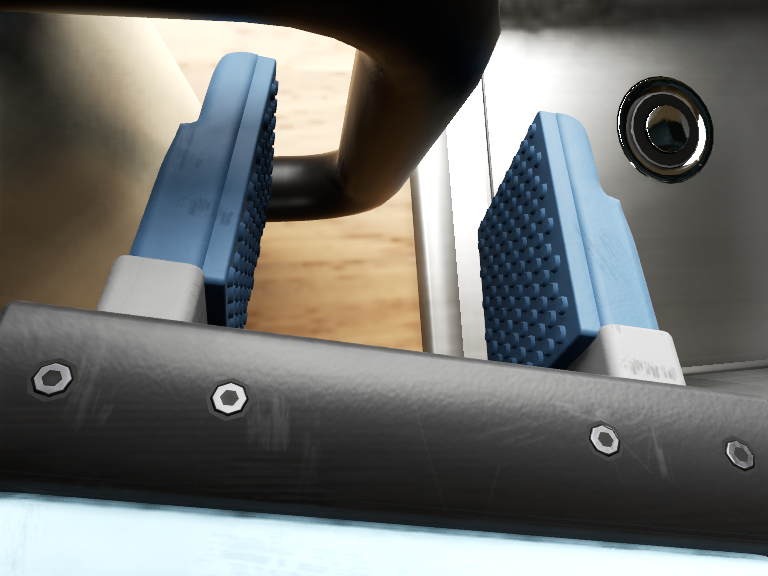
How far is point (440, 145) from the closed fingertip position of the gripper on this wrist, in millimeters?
143

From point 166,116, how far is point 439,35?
0.089 m

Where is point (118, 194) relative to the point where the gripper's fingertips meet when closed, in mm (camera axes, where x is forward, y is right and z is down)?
(-5, -57, 9)

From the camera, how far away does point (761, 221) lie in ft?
1.650

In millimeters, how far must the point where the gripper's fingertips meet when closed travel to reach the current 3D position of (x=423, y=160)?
137

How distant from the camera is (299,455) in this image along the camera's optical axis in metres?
0.061

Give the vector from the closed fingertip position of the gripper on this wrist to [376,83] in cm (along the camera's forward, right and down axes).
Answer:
(-2.5, -0.3, -0.7)

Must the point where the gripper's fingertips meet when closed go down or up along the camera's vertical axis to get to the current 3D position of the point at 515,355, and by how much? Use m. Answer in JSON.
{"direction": "down", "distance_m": 0.041}

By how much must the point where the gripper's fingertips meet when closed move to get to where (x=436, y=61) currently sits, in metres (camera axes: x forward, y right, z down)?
(-0.040, 0.006, -0.005)

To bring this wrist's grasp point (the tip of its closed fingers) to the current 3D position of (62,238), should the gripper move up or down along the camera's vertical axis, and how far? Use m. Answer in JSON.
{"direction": "down", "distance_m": 0.020}

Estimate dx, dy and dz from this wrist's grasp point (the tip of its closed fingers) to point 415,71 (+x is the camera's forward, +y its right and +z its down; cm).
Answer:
(-3.8, 0.3, -0.4)

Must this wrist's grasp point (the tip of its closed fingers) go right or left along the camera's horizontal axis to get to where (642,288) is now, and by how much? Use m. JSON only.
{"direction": "right", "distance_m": 0.039}

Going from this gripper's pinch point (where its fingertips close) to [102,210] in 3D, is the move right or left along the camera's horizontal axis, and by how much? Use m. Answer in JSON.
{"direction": "left", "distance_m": 0.058}

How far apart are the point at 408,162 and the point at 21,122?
3.20 inches

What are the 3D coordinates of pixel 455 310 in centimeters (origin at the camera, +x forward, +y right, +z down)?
(26.0, 3.2, 1.0)

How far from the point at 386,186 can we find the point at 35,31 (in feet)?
0.312

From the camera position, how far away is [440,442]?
6.5cm

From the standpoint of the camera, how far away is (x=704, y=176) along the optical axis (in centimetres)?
49.5

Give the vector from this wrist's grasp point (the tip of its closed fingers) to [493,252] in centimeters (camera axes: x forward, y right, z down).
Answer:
(0.1, 2.2, 2.1)

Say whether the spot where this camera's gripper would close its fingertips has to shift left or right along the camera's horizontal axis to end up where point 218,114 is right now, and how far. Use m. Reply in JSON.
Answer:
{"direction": "left", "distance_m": 0.029}
